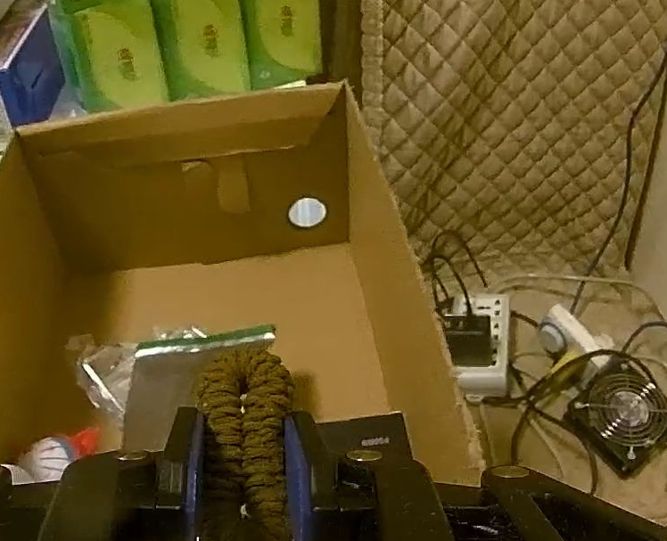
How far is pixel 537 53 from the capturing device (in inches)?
28.44

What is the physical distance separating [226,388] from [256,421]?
13mm

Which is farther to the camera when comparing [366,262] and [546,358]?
[546,358]

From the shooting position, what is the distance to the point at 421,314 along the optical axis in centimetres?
27.5

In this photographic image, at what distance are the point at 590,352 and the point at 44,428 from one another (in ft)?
2.05

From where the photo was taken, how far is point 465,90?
2.402 ft

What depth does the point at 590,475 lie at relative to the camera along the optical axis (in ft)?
2.22

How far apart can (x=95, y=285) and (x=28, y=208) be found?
84mm

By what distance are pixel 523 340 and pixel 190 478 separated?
763mm

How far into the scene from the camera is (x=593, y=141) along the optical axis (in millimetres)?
797

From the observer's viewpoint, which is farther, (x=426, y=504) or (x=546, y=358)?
(x=546, y=358)

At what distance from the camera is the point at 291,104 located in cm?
39.5

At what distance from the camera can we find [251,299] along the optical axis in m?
0.45

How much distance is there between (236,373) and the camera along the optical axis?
5.84 inches

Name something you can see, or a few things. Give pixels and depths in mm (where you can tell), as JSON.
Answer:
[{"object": "pouch", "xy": [164, 381], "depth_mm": 334}, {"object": "brown braided cord", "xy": [247, 453]}, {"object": "box", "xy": [370, 184]}]

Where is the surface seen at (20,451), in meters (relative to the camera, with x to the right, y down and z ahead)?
(-0.167, 0.099, 0.324)

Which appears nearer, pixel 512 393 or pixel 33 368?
pixel 33 368

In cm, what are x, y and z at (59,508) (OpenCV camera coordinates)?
(-3.3, 3.0, 7.4)
